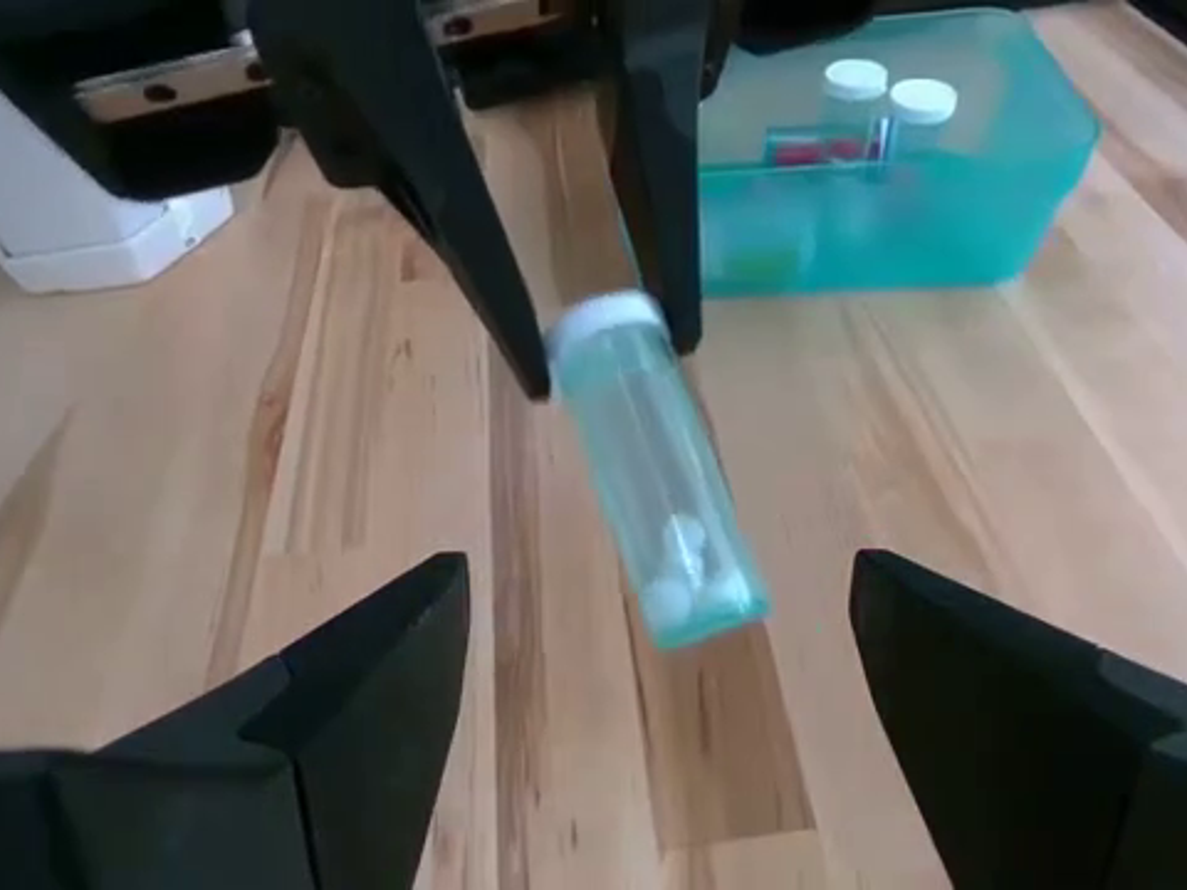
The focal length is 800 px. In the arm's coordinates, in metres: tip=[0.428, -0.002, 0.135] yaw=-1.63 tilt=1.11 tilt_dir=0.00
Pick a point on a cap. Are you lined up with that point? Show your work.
Cap: at (921, 97)
Where the gripper would land if lowered straight down: (697, 866)
Offset right in the image ≈ 0.115 m
Offset up in the image ≈ 0.262 m
Image right, in the arm's axes = (cos(yaw), sin(yaw)) = (cos(-1.63), sin(-1.63)) = (-0.059, -0.998)
Image up, in the arm's axes = (-sin(yaw), cos(yaw)) = (0.998, -0.059)
Move = offset right * image right + offset up * image up = 0.115 * (-0.059, -0.998) + 0.262 * (0.998, -0.059) = (0.255, -0.130) m
Goal = tip + move = (0.428, -0.002) + (0.255, -0.130) = (0.683, -0.132) m
Distance to move = sqrt(0.255^2 + (-0.130)^2) = 0.286 m
Lined up (within 0.02 m)? 0.286 >= 0.02, so no
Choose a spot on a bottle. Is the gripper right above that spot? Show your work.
Bottle: at (624, 396)
Where the gripper would land if lowered straight down: (697, 866)
Offset right in the image ≈ -0.007 m
Offset up in the image ≈ 0.045 m
Image right, in the arm's axes = (cos(yaw), sin(yaw)) = (cos(-1.63), sin(-1.63)) = (-0.059, -0.998)
Image up, in the arm's axes = (-sin(yaw), cos(yaw)) = (0.998, -0.059)
Move = offset right * image right + offset up * image up = -0.007 * (-0.059, -0.998) + 0.045 * (0.998, -0.059) = (0.045, 0.004) m
Goal = tip + move = (0.428, -0.002) + (0.045, 0.004) = (0.473, 0.002) m
Distance to move = sqrt(0.045^2 + 0.004^2) = 0.045 m
Lined up (within 0.02 m)? 0.045 >= 0.02, so no
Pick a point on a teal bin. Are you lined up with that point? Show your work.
Teal bin: at (921, 218)
Where the gripper would land if lowered straight down: (697, 866)
Offset right in the image ≈ 0.107 m
Offset up in the image ≈ 0.219 m
Image right, in the arm's axes = (cos(yaw), sin(yaw)) = (cos(-1.63), sin(-1.63)) = (-0.059, -0.998)
Image up, in the arm's axes = (-sin(yaw), cos(yaw)) = (0.998, -0.059)
Move = offset right * image right + offset up * image up = 0.107 * (-0.059, -0.998) + 0.219 * (0.998, -0.059) = (0.212, -0.120) m
Goal = tip + move = (0.428, -0.002) + (0.212, -0.120) = (0.640, -0.122) m
Distance to move = sqrt(0.212^2 + (-0.120)^2) = 0.244 m
Lined up (within 0.02 m)? 0.244 >= 0.02, so no
